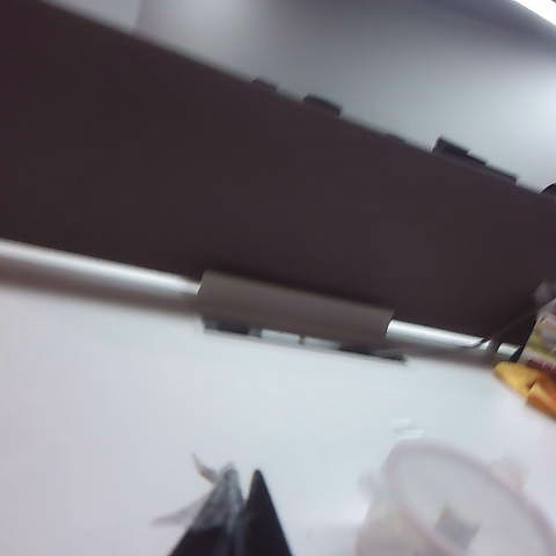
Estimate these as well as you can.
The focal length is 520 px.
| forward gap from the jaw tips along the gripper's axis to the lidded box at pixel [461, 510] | 0.247m. |
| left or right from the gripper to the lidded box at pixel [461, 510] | Right. |
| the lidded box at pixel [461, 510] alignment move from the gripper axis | Right by 0.152m / down by 0.326m. |
